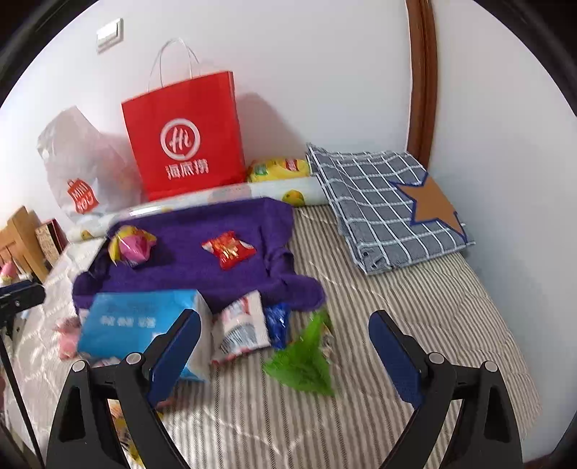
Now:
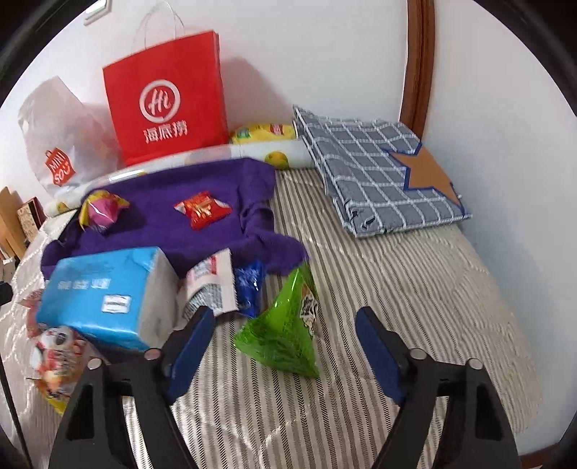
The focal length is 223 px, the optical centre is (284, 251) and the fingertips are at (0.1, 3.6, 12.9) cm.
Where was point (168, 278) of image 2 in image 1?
[205, 317]
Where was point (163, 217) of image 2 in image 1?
[190, 254]
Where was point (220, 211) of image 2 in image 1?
[246, 252]
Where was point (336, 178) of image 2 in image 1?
[348, 220]
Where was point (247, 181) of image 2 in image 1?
[269, 223]
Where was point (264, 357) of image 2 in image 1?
[290, 381]
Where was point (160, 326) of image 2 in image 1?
[202, 357]
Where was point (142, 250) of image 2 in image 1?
[182, 292]
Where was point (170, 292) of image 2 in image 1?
[207, 327]
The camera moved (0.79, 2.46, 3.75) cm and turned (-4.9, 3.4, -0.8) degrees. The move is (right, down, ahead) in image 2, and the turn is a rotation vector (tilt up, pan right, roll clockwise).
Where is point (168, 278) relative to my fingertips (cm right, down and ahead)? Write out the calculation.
Same point in image 1: (205, 317)
Lens distortion: too large to triangulate
Depth by eye ~ 18.3 cm
Right of the camera ~ -10.7 cm
Down from the camera ~ 2.5 cm
Offset = (right, down, depth) - fingertips = (-10.7, 2.5, 18.3) - (0.1, 3.6, 12.9) = (-10.8, -1.1, 5.4) cm
Would the fingertips close on that exact spot? no
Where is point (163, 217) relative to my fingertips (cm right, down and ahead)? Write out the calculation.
Same point in image 1: (190, 254)
Lens distortion: too large to triangulate
Depth by eye ~ 28.1 cm
Right of the camera ~ -17.3 cm
Down from the camera ~ -4.8 cm
Offset = (right, down, depth) - fingertips = (-17.3, -4.8, 28.1) - (0.1, 3.6, 12.9) = (-17.4, -8.4, 15.2) cm
Would the fingertips close on that exact spot? no
